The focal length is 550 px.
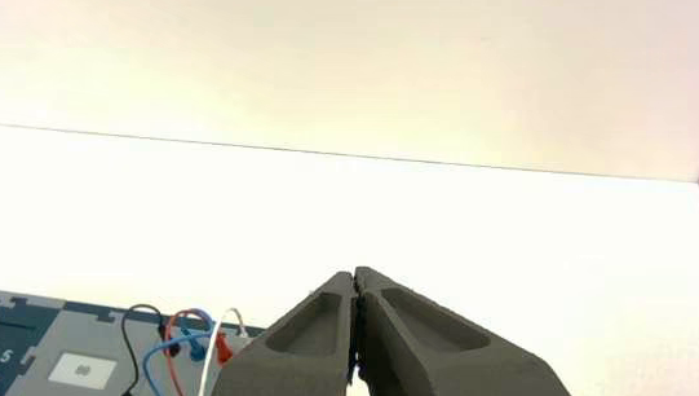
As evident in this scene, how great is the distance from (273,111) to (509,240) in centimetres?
33.3

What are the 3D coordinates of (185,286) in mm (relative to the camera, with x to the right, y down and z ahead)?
(-177, 96, 583)

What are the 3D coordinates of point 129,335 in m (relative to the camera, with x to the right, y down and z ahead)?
(-0.180, 0.113, 0.439)

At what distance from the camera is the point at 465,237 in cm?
61.7

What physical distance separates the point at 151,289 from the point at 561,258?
436 millimetres

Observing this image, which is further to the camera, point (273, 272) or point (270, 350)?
point (273, 272)

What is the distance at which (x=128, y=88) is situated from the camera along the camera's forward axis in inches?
29.11

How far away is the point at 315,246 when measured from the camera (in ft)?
2.024

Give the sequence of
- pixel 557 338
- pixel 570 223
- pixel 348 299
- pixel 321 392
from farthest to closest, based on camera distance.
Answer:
pixel 570 223 → pixel 557 338 → pixel 348 299 → pixel 321 392

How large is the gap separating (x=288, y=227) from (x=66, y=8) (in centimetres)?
40.1

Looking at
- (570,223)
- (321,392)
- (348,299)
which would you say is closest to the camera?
(321,392)

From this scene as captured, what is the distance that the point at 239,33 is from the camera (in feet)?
2.135

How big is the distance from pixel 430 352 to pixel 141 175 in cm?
70.6

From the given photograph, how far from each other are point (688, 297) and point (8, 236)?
75.5cm

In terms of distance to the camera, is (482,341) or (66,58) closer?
(482,341)

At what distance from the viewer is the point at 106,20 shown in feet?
2.213

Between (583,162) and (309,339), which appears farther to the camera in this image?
(583,162)

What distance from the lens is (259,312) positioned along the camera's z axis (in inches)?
21.83

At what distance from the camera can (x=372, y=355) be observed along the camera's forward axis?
121mm

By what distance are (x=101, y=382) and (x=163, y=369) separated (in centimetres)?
4.8

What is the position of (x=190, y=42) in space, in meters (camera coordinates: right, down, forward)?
(-0.198, -0.194, 0.671)

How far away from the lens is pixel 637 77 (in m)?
0.594

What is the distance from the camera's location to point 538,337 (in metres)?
0.520
